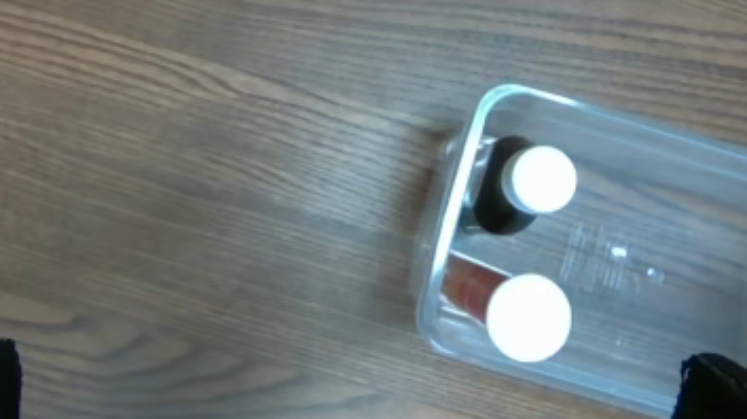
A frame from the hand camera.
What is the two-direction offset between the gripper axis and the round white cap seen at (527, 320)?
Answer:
7.3cm to the right and 11.5cm down.
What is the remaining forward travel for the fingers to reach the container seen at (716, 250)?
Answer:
About 28.5cm.
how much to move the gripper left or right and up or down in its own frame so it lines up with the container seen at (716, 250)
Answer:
23.3cm to the right and 18.3cm down.
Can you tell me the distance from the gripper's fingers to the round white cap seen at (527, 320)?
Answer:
About 19.7cm.
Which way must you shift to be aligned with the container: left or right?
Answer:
Right.
